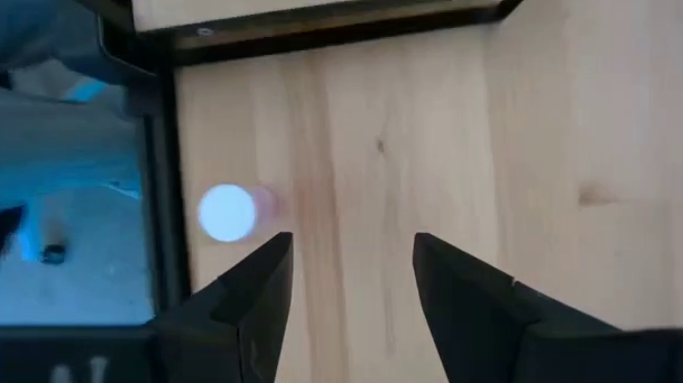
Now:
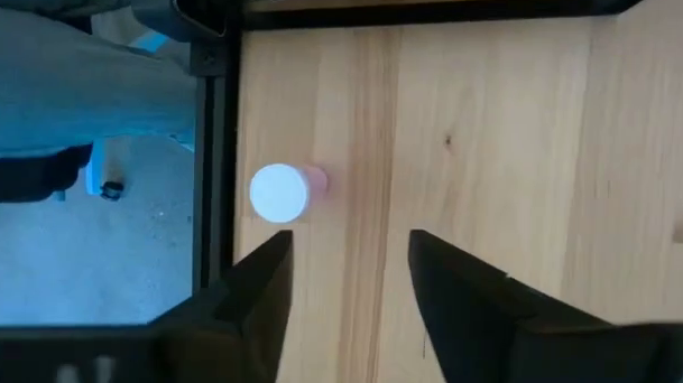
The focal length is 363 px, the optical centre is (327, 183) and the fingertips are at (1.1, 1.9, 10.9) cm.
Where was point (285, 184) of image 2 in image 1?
[233, 202]
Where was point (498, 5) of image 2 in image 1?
[404, 22]
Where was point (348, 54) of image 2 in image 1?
[278, 79]
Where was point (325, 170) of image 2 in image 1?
[271, 189]
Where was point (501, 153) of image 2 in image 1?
[429, 152]
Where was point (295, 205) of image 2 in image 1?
[245, 222]
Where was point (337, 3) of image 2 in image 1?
[261, 34]
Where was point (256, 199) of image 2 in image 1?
[206, 220]
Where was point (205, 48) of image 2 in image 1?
[138, 88]
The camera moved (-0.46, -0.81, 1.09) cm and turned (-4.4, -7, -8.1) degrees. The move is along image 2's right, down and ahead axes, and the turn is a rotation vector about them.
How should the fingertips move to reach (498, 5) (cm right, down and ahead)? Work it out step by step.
Same point in image 1: (404, 22)
Lens distortion: small, but the parallax is too slight for a reliable depth
Depth by eye: about 18.5 cm
Right of the camera: about 8.8 cm
Down from the camera: about -9.2 cm
Offset = (right, down, depth) - fingertips = (8.8, -9.2, 18.5) - (1.1, 1.9, 10.9) = (7.7, -11.1, 7.6) cm
Would closing now pinch that exact spot? no
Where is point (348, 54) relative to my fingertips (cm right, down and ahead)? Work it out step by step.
Same point in image 1: (278, 79)
Lens distortion: small
Without the rotation = (278, 79) rotated by (4.4, 7, 8.1) degrees = (339, 46)
Shift in x = 339 - 348 = -9 px, too small to triangulate
Depth by eye: about 20.7 cm
Right of the camera = (x - centre x) * depth / focal length = (348 - 327) * 20.7 / 363 = 1.2 cm
Down from the camera = (y - centre y) * depth / focal length = (54 - 183) * 20.7 / 363 = -7.4 cm
Offset = (right, down, depth) - fingertips = (1.2, -7.4, 20.7) - (1.1, 1.9, 10.9) = (0.1, -9.3, 9.8) cm
Would closing now pinch that exact spot? no
